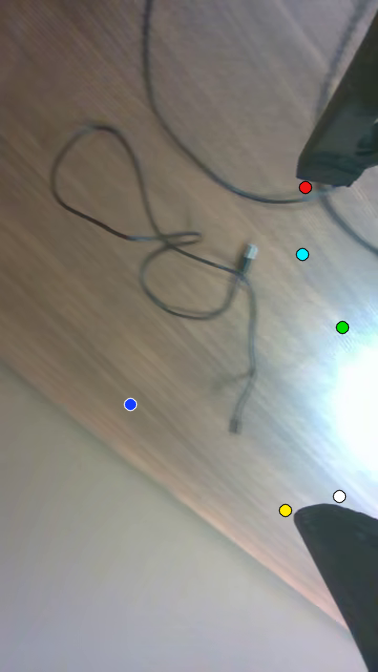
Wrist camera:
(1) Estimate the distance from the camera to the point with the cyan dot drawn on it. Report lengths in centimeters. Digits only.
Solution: 35.1
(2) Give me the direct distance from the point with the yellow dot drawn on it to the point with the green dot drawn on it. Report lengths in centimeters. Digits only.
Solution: 32.8
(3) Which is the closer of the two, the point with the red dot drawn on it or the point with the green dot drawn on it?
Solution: point with the red dot drawn on it
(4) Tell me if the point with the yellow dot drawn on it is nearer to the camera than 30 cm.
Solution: no
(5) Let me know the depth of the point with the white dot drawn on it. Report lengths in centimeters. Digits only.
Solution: 50.1
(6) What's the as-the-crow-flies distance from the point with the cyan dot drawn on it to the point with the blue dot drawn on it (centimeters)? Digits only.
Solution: 30.5
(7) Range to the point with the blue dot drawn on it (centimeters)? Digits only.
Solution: 49.0
